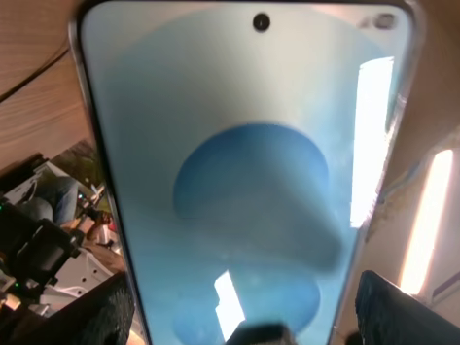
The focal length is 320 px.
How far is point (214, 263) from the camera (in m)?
0.092
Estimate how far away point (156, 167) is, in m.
0.077
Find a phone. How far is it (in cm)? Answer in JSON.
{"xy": [241, 90], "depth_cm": 7.0}
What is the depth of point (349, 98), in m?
0.072
